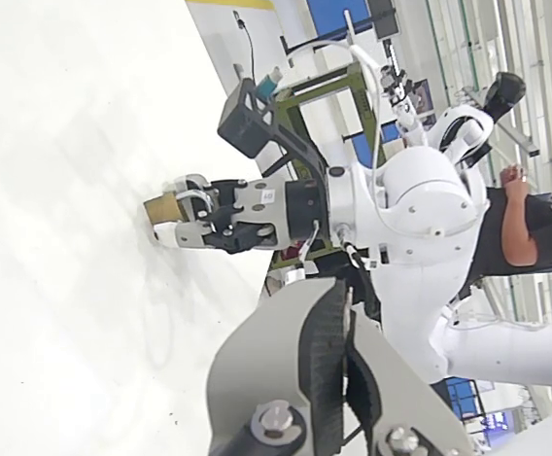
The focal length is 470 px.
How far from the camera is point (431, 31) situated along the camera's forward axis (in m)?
5.71

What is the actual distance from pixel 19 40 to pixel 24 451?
0.29 meters

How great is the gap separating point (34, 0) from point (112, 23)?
0.12 meters

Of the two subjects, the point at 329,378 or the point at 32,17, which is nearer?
the point at 329,378

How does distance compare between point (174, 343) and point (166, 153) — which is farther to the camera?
point (166, 153)

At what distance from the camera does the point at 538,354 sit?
563 mm

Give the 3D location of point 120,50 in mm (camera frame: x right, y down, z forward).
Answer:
(-155, -176, 534)

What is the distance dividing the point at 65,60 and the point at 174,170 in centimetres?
15.4

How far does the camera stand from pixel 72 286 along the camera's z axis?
13.62 inches

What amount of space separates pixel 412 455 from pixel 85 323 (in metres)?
0.31

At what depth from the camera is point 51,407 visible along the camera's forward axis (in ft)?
0.94

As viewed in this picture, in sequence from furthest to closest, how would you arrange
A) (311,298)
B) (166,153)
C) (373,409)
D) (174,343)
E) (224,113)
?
(166,153)
(174,343)
(224,113)
(311,298)
(373,409)

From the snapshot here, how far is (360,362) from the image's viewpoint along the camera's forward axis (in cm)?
10.6

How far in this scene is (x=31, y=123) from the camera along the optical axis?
371 millimetres

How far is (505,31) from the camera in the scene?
5.16m

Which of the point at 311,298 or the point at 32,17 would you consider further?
the point at 32,17

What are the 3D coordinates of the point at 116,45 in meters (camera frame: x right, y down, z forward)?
(-0.157, -0.180, 0.530)

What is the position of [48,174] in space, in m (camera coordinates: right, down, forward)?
(-0.160, -0.036, 0.367)

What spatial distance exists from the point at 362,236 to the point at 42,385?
0.868 feet

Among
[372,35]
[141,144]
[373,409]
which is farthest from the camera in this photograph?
[372,35]

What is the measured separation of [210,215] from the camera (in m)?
0.44

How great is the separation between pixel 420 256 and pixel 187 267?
0.793 ft

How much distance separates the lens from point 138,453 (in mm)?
337
